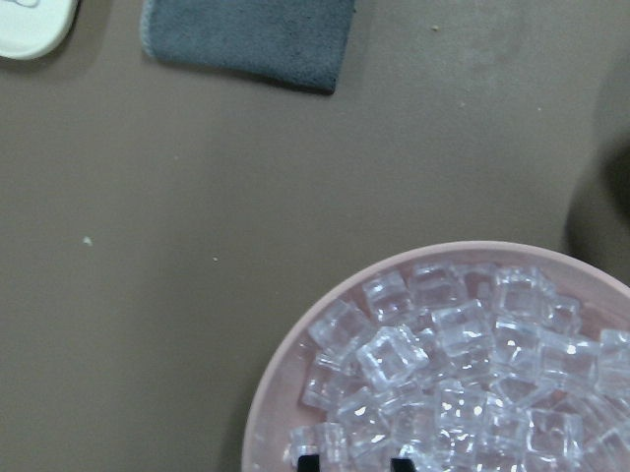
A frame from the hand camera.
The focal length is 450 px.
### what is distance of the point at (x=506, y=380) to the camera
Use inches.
9.0in.

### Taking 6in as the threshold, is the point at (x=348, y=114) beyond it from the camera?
Yes.

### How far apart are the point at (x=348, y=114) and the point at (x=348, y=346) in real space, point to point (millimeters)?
143mm.

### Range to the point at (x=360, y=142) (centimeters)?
28.5cm.

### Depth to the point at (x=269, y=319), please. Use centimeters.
29.0cm.

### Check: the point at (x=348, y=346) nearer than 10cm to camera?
No.

